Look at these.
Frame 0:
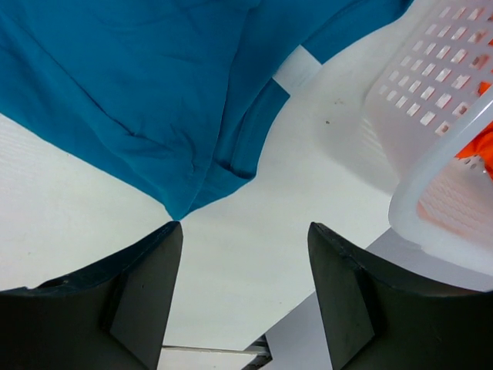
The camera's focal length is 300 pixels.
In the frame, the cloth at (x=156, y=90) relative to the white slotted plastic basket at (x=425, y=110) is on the left.
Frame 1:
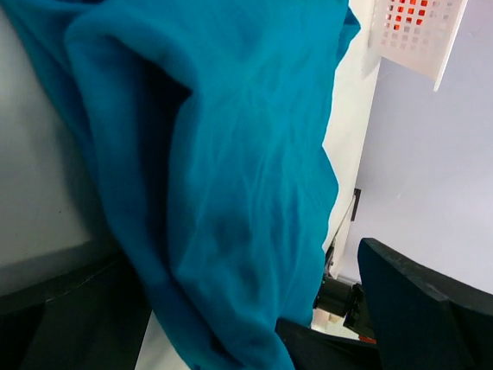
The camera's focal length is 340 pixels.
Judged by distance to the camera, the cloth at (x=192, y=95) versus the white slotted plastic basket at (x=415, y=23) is closer.
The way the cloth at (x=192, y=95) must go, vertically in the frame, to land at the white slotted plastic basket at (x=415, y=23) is up.
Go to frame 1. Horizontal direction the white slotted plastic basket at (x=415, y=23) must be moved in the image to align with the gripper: left.
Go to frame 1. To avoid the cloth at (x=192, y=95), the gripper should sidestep right.
